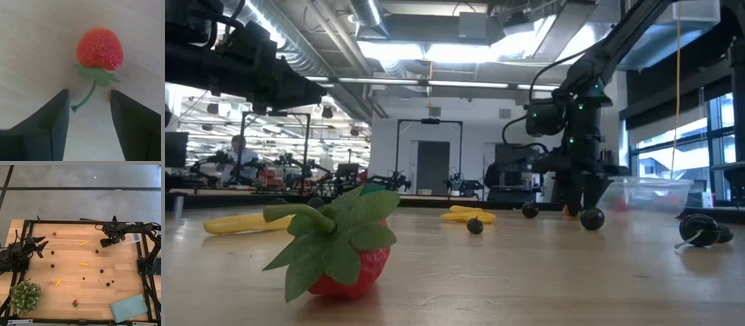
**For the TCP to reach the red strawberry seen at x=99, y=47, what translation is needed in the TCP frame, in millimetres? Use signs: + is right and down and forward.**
[+2, -36, -8]

